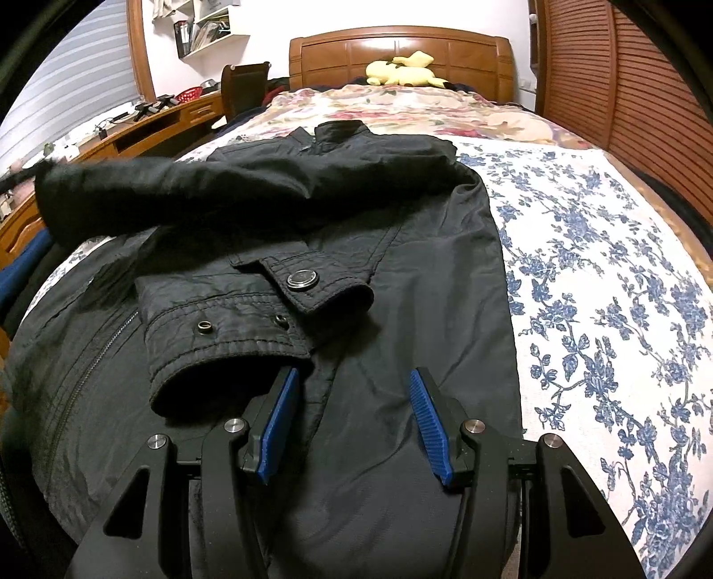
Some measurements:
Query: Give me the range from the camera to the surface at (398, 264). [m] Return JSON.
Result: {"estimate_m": 0.176}
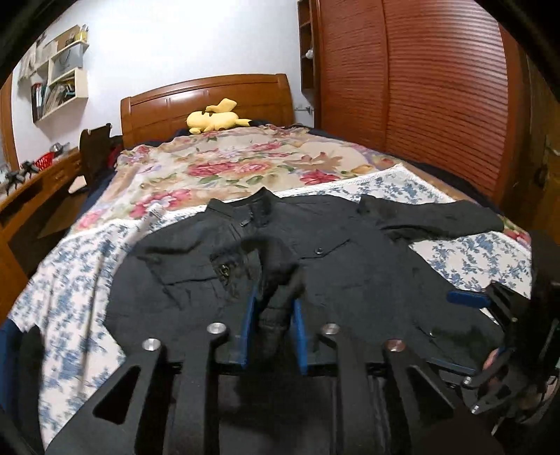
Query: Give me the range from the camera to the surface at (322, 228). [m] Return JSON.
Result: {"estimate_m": 0.436}
